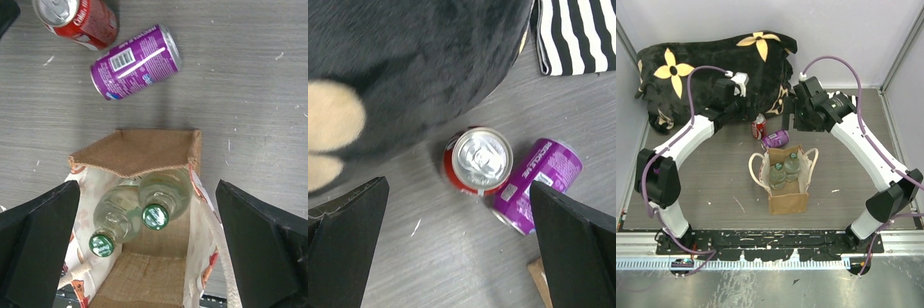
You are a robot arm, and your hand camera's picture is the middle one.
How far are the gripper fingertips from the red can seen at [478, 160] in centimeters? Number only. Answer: 7.0
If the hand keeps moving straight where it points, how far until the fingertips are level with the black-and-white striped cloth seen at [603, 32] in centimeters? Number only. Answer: 29.8
